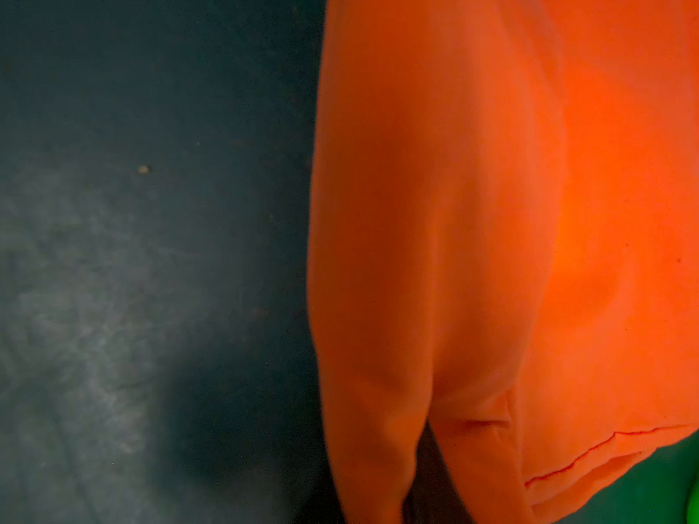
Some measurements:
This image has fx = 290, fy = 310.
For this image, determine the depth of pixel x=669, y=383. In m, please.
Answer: 0.170 meters.
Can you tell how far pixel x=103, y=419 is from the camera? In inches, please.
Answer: 3.4 inches.
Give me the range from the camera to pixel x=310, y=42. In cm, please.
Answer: 10.1 centimeters.
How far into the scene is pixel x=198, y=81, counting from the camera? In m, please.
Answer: 0.089 meters.
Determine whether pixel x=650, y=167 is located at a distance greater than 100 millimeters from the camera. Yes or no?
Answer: Yes.
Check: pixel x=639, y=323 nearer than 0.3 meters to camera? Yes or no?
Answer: Yes.
